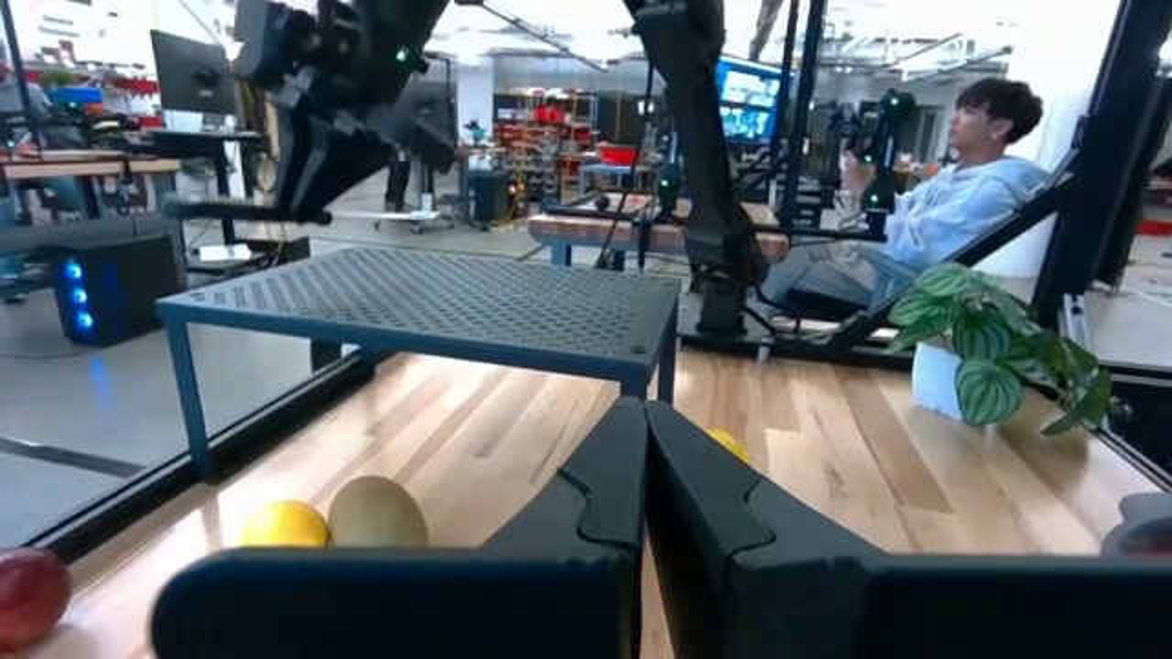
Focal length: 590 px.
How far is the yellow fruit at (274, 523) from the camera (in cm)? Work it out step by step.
Real size ≈ 4.8 cm
Edge pixels: (246, 523), (326, 523)
Apparent size = 326 − 246 = 80 px
Distance from the camera = focal length × real size ÷ apparent size = 590 × 4.8 ÷ 80 = 35.4 cm
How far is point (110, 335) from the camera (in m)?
2.915
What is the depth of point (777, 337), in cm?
83.5
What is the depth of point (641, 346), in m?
0.377
